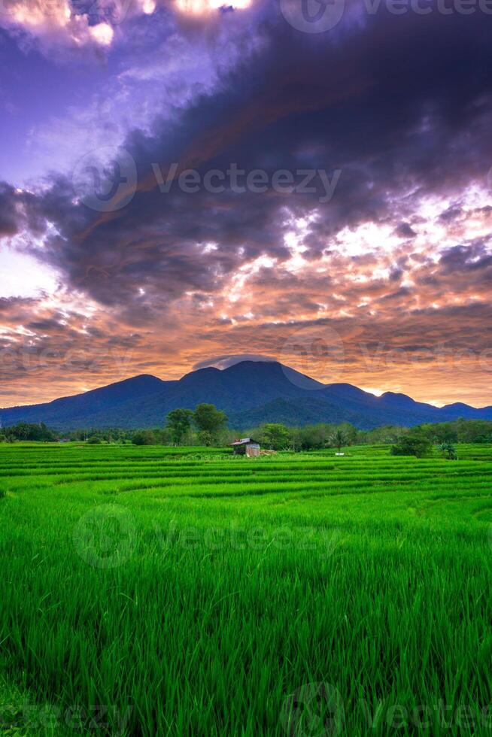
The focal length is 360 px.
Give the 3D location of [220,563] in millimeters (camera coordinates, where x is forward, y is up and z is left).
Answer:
(4207, -2284, 304)

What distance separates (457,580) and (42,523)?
7.77 meters

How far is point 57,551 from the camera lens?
15.8 feet

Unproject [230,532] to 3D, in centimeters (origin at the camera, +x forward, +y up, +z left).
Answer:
(680, -310, 29)

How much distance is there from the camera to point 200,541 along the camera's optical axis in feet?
18.8

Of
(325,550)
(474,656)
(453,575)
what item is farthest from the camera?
(325,550)

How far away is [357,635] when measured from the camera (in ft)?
8.68

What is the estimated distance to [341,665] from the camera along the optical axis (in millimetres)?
2246

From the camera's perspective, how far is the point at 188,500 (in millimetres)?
15164

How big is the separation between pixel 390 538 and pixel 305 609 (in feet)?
15.3

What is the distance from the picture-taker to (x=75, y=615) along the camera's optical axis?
9.78 ft

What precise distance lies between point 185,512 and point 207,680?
930cm

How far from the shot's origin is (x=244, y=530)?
7016 mm

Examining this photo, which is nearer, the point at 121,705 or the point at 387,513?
the point at 121,705

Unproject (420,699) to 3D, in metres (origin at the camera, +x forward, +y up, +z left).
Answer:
(1.96, -1.81, -0.95)

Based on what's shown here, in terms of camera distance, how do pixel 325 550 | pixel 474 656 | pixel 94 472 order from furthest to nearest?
pixel 94 472
pixel 325 550
pixel 474 656

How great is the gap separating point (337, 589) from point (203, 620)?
1.40 metres

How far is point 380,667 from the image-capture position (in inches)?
89.6

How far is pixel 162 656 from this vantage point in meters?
2.33

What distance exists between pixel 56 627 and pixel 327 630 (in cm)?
208

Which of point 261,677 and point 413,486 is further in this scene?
point 413,486

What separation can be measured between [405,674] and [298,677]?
0.63 metres

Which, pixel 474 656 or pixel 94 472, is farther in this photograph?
pixel 94 472
